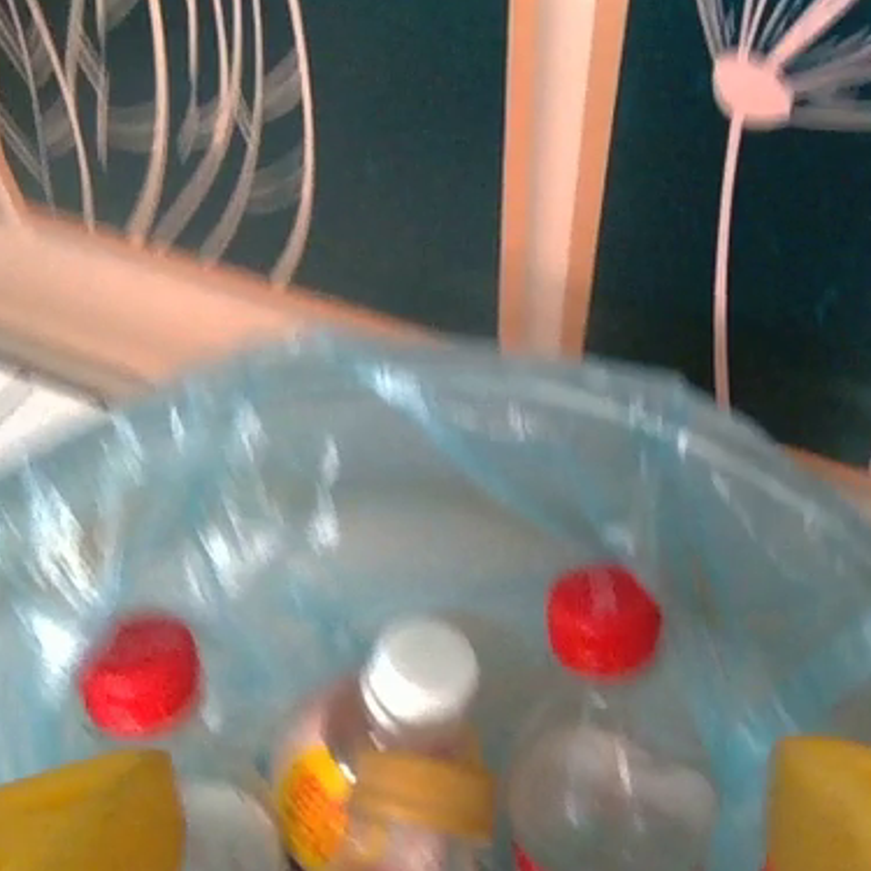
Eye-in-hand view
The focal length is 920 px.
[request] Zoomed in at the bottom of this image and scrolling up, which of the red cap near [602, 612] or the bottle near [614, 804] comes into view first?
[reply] The bottle.
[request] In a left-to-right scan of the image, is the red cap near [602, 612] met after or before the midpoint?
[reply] After.
